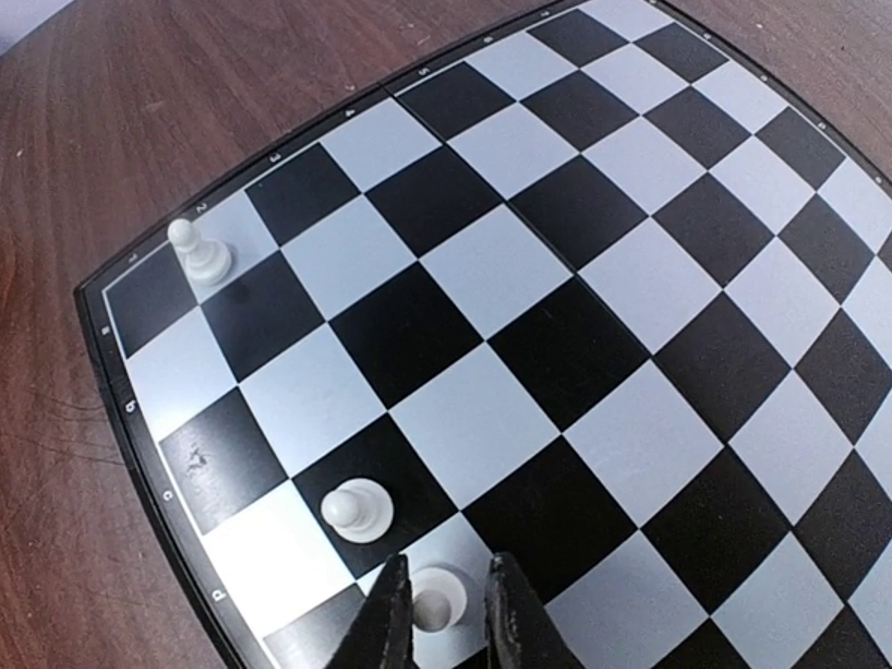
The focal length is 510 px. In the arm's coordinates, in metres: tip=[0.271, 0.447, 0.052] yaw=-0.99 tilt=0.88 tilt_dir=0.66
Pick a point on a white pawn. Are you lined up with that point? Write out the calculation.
White pawn: at (204, 257)
Spot straight below the gripper: (457, 571)
Gap right in the picture: about -0.074 m
Gap up in the picture: about 0.087 m
Picture right, in the arm's axes = (cos(yaw), sin(yaw)) = (cos(-0.99), sin(-0.99)) = (0.549, -0.836)
Picture up, in the arm's axes = (-sin(yaw), cos(yaw)) = (0.836, 0.549)
Move = gap right * picture right + gap up * picture up = -0.074 * (0.549, -0.836) + 0.087 * (0.836, 0.549) = (0.032, 0.110) m
Target = tip + move = (0.271, 0.447) + (0.032, 0.110) = (0.303, 0.557) m
Length of the move = sqrt(0.032^2 + 0.110^2) = 0.115 m
Lined up (within 0.02 m)? 0.115 >= 0.02, so no
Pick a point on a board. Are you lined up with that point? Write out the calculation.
Board: at (574, 290)
Spot straight below the gripper: (457, 571)
Gap right in the picture: about 0.035 m
Gap up in the picture: about 0.073 m
Picture right, in the arm's axes = (cos(yaw), sin(yaw)) = (cos(-0.99), sin(-0.99)) = (0.549, -0.836)
Picture up, in the arm's axes = (-sin(yaw), cos(yaw)) = (0.836, 0.549)
Move = gap right * picture right + gap up * picture up = 0.035 * (0.549, -0.836) + 0.073 * (0.836, 0.549) = (0.080, 0.011) m
Target = tip + move = (0.271, 0.447) + (0.080, 0.011) = (0.351, 0.458) m
Length of the move = sqrt(0.080^2 + 0.011^2) = 0.081 m
Lined up (within 0.02 m)? 0.081 >= 0.02, so no
